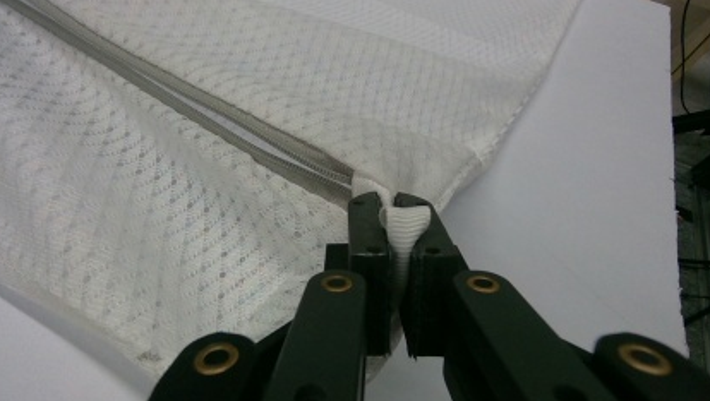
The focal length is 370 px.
Q1. In this picture, how far from the camera is the zipper near (249, 132)? I need it in centimeters.
A1. That's 17.8 cm.

Q2. Camera-to-point (120, 352) range? I need it in centimeters.
A2. It's roughly 10.9 cm from the lens.

Q3. Is point (465, 151) nearer than 9 cm to the camera or not?
A3. no

Q4. Need the farther of point (407, 29) and point (33, 48) from the camera.
A4. My answer is point (407, 29).

